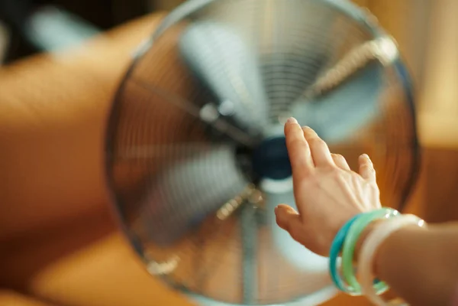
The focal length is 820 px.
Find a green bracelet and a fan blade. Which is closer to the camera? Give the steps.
Green bracelet: at (353, 243), depth ≈ 76.6 cm
Fan blade: at (227, 72), depth ≈ 108.8 cm
Compare the depths: 76.6 < 108.8
Closer: green bracelet
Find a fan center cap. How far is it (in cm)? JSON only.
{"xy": [272, 159], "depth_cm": 98.5}
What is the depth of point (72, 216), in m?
1.443
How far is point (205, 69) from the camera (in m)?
1.105
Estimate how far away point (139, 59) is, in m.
1.035
